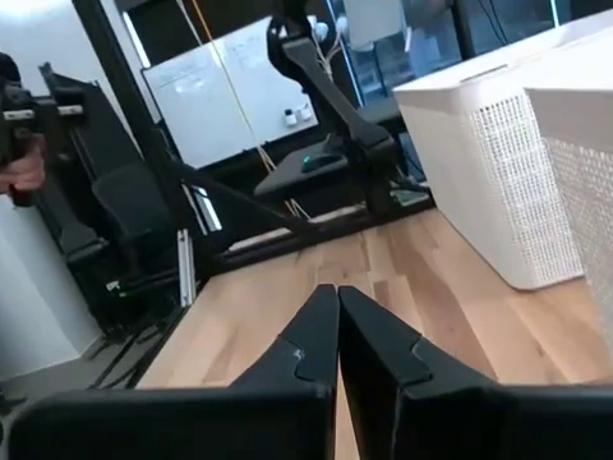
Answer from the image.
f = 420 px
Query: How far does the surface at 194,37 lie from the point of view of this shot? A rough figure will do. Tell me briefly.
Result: 3321 mm, roughly.
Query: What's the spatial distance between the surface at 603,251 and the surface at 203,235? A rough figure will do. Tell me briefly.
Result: approx 703 mm
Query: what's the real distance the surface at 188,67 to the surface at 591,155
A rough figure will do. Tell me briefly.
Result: ~3625 mm
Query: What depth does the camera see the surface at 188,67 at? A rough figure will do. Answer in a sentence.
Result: It's about 3368 mm away.
